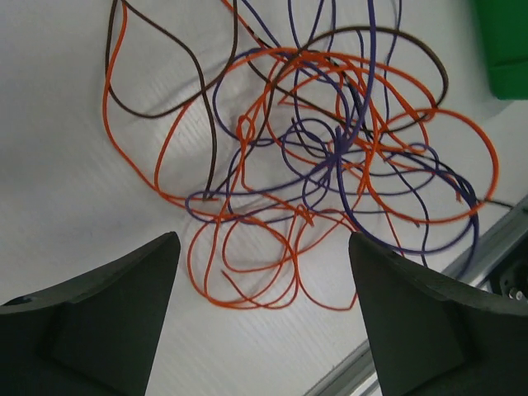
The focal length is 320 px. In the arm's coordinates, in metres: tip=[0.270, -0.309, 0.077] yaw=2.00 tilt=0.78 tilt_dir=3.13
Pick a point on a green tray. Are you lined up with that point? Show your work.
Green tray: at (503, 18)
Where the gripper would land if lowered straight down: (224, 211)
Gap right in the image: about 0.220 m
Gap up in the image: about 0.136 m
Image right, in the arm's axes = (cos(yaw), sin(yaw)) = (cos(2.00), sin(2.00)) = (-0.416, 0.909)
Image up, in the arm's axes = (-sin(yaw), cos(yaw)) = (-0.909, -0.416)
Move = gap right * image right + gap up * image up = 0.220 * (-0.416, 0.909) + 0.136 * (-0.909, -0.416) = (-0.215, 0.143) m
Goal = tip + move = (0.270, -0.309) + (-0.215, 0.143) = (0.055, -0.166) m
Distance to move = sqrt((-0.215)^2 + 0.143^2) = 0.258 m
Lined up (within 0.02 m)? 0.258 >= 0.02, so no
